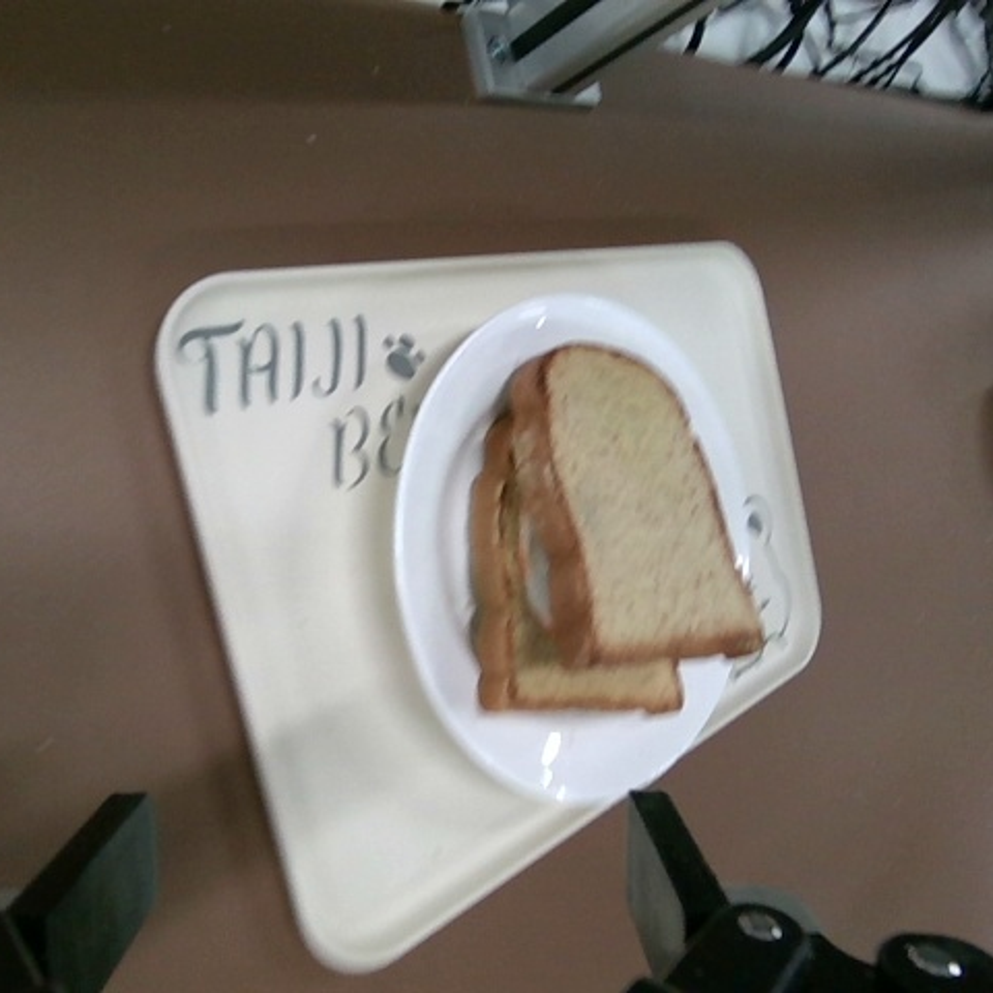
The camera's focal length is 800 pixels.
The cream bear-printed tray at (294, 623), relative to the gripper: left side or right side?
Left
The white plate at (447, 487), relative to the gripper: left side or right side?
Right
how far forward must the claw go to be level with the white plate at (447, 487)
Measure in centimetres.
19.4 centimetres
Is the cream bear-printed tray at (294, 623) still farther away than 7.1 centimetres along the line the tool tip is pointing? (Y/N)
Y
